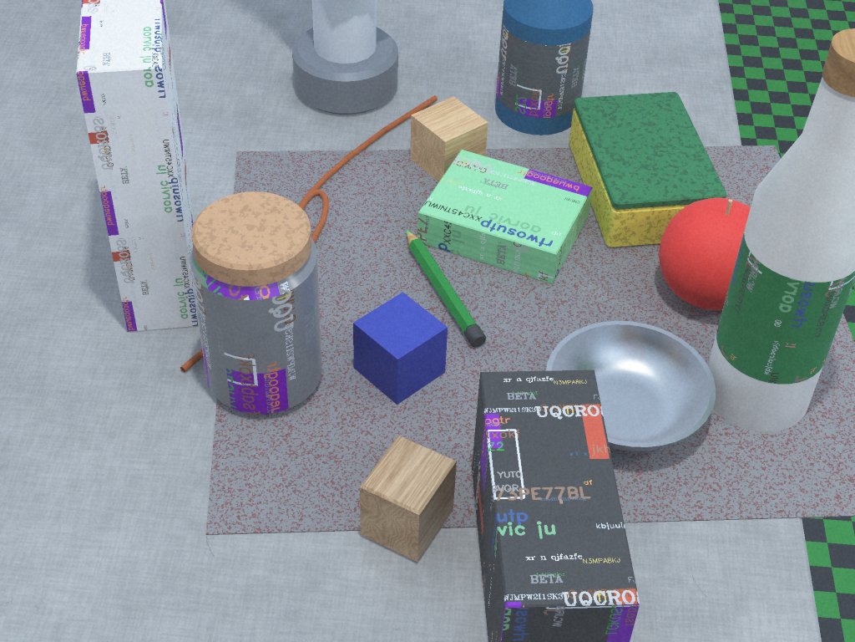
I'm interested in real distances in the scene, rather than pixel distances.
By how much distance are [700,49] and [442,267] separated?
325 mm

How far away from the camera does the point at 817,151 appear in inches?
23.37

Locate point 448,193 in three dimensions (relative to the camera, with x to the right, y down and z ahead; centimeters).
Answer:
(1.4, -8.1, 80.6)

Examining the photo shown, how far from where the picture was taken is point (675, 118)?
849mm

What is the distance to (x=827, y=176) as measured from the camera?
0.596m

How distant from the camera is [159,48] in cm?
63.6

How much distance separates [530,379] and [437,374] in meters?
0.113

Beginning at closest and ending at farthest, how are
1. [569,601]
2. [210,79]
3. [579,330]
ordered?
1. [569,601]
2. [579,330]
3. [210,79]

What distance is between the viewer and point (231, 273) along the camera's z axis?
0.629 m

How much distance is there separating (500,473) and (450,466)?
0.053m

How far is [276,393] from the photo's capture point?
0.689 m

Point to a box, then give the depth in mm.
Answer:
(504, 216), 792 mm

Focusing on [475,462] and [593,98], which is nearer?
[475,462]

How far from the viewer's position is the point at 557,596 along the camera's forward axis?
0.538 m

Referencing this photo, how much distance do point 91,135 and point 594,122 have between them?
1.136 ft

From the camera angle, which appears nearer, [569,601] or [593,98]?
[569,601]

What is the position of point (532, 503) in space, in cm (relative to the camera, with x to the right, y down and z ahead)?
(4.7, 8.2, 57.2)

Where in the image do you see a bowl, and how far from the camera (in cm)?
(641, 382), 72.6 cm

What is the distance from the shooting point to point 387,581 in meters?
0.633
